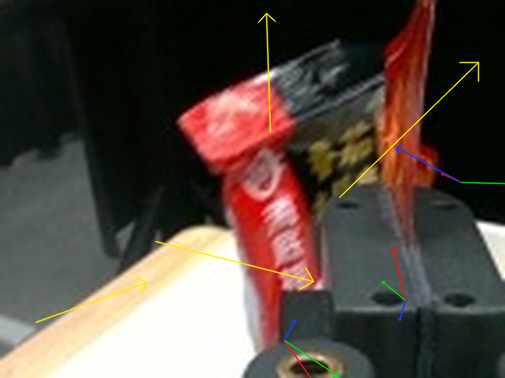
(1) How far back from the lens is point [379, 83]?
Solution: 44 cm
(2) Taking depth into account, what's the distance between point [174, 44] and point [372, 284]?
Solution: 146 cm
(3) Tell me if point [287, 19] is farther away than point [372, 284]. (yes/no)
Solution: Yes
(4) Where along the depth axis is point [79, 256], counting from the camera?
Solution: 207 cm
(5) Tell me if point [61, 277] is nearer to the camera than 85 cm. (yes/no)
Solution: No
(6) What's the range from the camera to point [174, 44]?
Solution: 151 cm
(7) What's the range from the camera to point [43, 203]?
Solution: 241 cm
